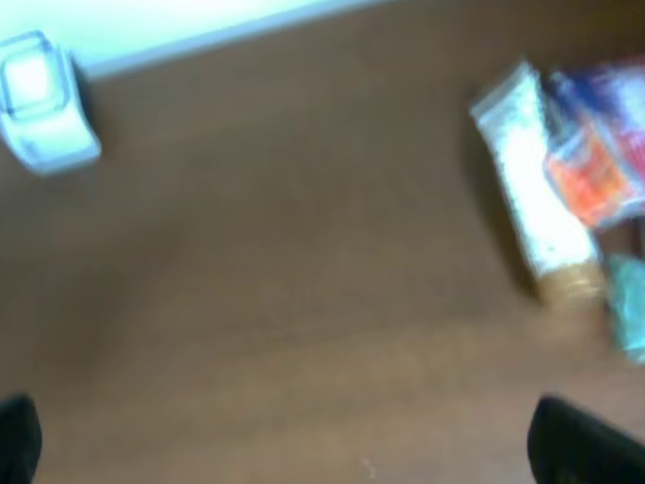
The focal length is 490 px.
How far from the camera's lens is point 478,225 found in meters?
0.46

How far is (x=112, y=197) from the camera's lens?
514 millimetres

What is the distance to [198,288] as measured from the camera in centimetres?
45.8

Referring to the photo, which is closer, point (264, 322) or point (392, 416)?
point (392, 416)

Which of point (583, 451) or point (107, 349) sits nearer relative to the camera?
point (583, 451)

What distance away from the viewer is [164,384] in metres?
0.42

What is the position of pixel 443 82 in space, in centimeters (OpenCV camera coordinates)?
(13.0, -17.3, 53.9)

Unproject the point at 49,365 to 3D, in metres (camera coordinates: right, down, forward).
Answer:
(-0.260, 0.118, 0.436)

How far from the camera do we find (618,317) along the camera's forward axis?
1.334 feet

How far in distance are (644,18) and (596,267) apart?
324 millimetres

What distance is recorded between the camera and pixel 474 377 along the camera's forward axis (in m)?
0.40

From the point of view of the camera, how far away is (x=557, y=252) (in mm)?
401

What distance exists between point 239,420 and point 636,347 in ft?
1.05

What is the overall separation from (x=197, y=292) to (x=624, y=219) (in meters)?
0.39

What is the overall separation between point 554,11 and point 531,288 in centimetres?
34.1

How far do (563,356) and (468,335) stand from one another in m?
0.07

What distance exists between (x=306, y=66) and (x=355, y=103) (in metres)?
0.08

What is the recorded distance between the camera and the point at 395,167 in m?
0.50

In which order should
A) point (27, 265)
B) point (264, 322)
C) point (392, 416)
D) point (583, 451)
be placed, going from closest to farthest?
point (583, 451), point (392, 416), point (264, 322), point (27, 265)

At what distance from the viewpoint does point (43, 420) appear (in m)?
0.41

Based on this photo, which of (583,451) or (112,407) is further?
(112,407)

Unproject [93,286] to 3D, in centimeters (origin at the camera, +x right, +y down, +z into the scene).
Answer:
(-23.2, 4.5, 46.8)

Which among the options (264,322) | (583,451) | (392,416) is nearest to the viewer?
(583,451)
